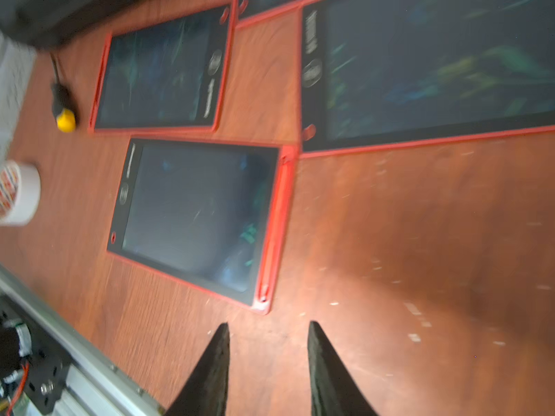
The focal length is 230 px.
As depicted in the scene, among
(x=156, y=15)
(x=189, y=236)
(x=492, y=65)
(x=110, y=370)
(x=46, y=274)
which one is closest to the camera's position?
(x=492, y=65)

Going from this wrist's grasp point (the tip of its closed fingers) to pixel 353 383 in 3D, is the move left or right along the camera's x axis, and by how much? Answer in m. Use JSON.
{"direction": "right", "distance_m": 0.023}

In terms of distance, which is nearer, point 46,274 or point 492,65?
point 492,65

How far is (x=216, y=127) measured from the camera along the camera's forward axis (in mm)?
241

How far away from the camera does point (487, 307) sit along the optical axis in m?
0.155

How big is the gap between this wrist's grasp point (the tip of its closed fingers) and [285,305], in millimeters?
105

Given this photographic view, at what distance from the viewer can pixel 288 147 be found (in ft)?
0.691

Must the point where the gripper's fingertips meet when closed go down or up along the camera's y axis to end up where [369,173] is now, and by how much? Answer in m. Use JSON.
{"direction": "up", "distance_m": 0.076}

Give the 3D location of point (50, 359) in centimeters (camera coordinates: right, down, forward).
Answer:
(-27.6, 17.2, 27.9)

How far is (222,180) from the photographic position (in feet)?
0.754

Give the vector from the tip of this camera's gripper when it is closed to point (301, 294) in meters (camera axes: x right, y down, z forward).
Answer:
(0.021, 0.017, 0.098)

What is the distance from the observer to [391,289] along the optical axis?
0.569 ft

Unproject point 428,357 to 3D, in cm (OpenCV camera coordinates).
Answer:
(10.3, 9.5, 16.2)

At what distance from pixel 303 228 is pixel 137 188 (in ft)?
0.662

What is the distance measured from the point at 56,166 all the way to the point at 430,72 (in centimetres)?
47.9

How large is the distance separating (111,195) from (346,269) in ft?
0.947

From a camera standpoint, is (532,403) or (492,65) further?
(492,65)

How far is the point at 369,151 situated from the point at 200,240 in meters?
0.172

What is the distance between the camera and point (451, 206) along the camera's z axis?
0.167m

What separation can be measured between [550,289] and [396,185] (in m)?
0.103

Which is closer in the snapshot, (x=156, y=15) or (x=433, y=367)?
(x=433, y=367)

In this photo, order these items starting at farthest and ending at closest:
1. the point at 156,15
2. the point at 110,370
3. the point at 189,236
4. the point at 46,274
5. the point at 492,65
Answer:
the point at 46,274 > the point at 156,15 > the point at 110,370 > the point at 189,236 > the point at 492,65

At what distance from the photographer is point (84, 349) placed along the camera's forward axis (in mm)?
278

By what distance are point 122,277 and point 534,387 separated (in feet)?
1.168

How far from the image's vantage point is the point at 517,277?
15.1 centimetres

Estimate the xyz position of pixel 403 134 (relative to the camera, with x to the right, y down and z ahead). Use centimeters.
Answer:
(9.6, -5.3, 18.1)

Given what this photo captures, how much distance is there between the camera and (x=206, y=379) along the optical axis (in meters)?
0.067
